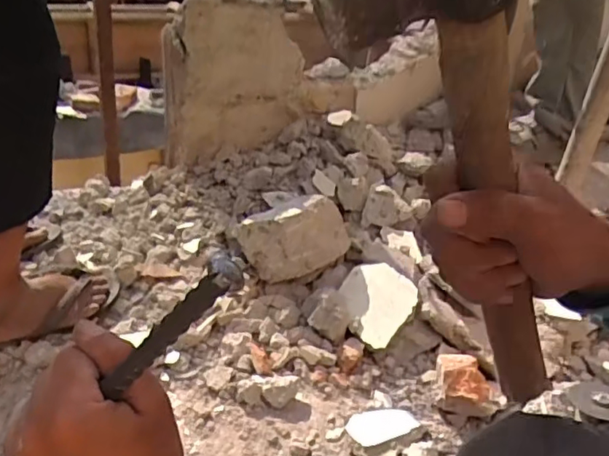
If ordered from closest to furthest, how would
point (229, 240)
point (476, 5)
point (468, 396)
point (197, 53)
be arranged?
1. point (476, 5)
2. point (468, 396)
3. point (229, 240)
4. point (197, 53)

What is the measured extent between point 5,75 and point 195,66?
58.7 cm

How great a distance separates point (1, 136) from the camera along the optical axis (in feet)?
2.683

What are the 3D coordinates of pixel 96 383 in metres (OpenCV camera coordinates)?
(-0.106, 0.079, 0.292)

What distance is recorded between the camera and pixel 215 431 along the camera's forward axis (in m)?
0.805

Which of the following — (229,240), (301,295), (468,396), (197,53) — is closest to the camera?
(468,396)

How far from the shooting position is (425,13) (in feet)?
0.755

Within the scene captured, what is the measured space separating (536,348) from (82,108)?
6.849ft

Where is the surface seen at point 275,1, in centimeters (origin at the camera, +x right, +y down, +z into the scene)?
(-6.4, -49.6, 127.9)

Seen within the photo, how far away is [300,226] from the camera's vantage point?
101.7 centimetres

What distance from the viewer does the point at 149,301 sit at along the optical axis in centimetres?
101.5

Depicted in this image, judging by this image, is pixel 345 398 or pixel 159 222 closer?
pixel 345 398

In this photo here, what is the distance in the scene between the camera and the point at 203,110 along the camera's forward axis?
1328mm

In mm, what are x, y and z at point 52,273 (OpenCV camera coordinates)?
(-408, 73, 932)

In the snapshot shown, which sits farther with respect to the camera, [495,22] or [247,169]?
[247,169]

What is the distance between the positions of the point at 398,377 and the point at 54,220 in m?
0.777

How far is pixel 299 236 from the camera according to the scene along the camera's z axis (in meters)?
1.025

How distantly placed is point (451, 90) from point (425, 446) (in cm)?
61.9

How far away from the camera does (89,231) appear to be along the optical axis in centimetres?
117.4

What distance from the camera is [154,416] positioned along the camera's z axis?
0.298 meters

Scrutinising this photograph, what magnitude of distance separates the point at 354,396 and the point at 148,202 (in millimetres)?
630

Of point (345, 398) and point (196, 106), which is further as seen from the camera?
point (196, 106)

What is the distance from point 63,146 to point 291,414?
1683mm
